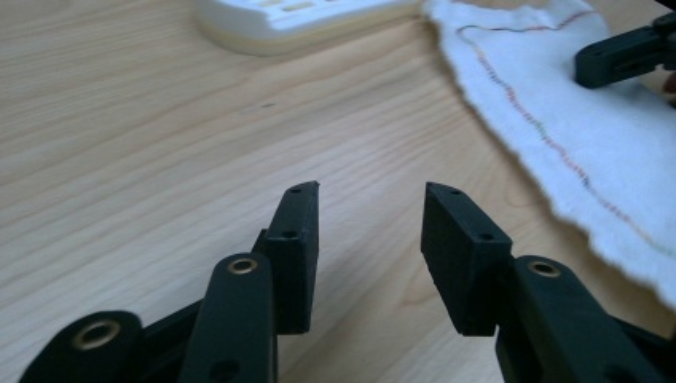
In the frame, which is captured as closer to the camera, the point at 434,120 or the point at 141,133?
the point at 141,133

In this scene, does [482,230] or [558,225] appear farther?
[558,225]

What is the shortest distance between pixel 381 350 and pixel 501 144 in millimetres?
130

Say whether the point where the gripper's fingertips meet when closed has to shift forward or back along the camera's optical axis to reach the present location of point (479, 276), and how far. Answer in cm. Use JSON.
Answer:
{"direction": "back", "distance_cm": 4.2}

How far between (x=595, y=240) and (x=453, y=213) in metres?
0.12

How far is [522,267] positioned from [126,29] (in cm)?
21.1

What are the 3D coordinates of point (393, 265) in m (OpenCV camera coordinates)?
(0.021, 0.028, 0.133)

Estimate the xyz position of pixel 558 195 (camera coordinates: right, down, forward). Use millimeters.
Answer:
(109, 2, 170)

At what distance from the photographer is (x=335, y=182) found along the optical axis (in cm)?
15.0

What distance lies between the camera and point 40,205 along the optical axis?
0.12m

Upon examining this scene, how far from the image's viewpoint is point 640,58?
0.21 m

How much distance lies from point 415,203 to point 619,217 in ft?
0.34

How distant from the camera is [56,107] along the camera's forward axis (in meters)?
0.14

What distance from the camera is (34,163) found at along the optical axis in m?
0.13

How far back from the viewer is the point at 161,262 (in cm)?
11.7

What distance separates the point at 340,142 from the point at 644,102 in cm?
21.1

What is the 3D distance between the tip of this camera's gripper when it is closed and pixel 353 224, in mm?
28

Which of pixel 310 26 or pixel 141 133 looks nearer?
pixel 141 133

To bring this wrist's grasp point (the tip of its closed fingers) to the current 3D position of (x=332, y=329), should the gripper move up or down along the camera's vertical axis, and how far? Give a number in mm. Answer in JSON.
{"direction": "down", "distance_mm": 39}

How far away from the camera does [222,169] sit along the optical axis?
14.3 centimetres

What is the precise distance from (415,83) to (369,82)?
0.03 m

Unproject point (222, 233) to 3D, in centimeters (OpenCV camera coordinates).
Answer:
(-4.3, 1.5, 12.7)

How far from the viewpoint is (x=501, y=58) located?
23.0 centimetres

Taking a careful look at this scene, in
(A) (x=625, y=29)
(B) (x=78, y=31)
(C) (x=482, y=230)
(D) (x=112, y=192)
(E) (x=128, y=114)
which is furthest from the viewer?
(A) (x=625, y=29)

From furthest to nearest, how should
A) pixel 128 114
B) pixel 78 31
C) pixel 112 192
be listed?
pixel 78 31
pixel 128 114
pixel 112 192

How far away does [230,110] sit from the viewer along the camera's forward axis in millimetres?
162

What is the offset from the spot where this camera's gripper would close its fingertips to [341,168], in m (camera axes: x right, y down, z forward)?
(-0.008, -0.018, 0.042)
